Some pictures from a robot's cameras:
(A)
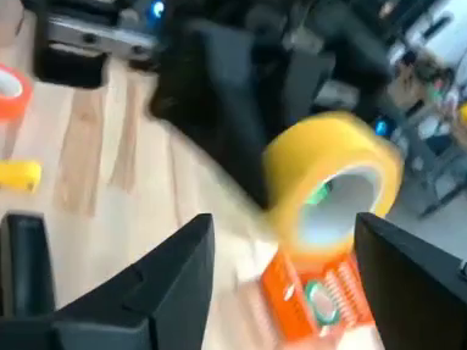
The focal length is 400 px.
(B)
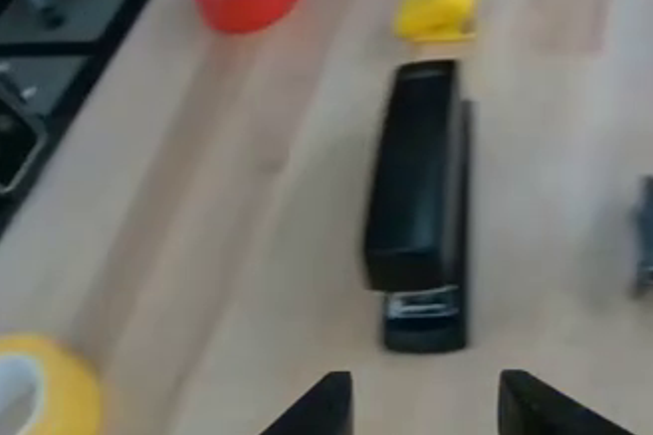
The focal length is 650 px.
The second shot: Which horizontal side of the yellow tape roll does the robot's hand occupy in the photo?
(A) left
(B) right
B
